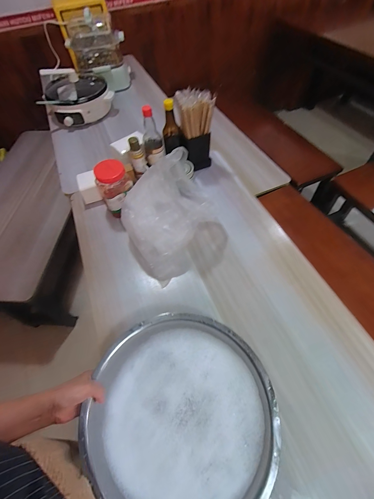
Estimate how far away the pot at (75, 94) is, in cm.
123.8
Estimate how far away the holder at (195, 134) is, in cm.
85.6
